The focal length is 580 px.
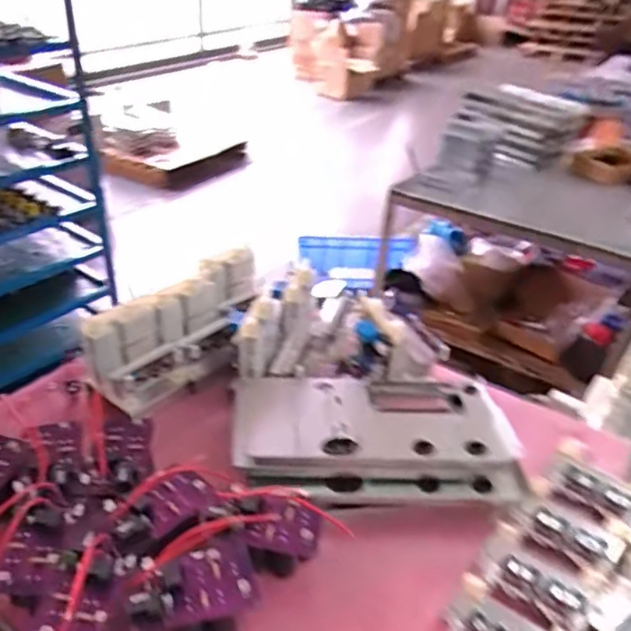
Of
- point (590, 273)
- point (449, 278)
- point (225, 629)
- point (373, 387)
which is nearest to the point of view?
point (225, 629)

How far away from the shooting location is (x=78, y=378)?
3.102ft

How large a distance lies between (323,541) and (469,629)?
0.21 m

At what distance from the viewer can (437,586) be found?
27.59 inches

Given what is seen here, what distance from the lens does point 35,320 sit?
4.560ft

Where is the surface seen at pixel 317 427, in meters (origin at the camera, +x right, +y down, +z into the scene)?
(0.002, 0.149, 0.757)

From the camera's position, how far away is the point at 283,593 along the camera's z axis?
0.71 metres

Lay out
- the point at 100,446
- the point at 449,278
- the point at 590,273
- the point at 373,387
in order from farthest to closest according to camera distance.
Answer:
the point at 590,273
the point at 449,278
the point at 373,387
the point at 100,446

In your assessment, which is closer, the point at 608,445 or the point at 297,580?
the point at 297,580

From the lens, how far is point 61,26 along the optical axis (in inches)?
50.30

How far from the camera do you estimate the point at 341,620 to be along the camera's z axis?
0.69 m

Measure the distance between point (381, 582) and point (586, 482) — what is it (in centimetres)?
32.8

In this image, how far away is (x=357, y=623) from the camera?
2.253 feet

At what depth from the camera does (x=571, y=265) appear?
2.39m

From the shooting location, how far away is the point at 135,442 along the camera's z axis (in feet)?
2.51

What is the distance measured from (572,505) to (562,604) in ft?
0.60

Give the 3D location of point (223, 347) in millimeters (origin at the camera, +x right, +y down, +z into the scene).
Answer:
(-162, 58, 997)

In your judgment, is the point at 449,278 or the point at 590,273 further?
the point at 590,273

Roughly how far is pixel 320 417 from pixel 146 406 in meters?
0.31

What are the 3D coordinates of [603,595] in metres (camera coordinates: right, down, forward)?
(0.318, 0.313, 0.649)

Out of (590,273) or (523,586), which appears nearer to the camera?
(523,586)

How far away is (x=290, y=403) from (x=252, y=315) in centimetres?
16.7

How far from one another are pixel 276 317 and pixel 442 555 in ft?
1.46
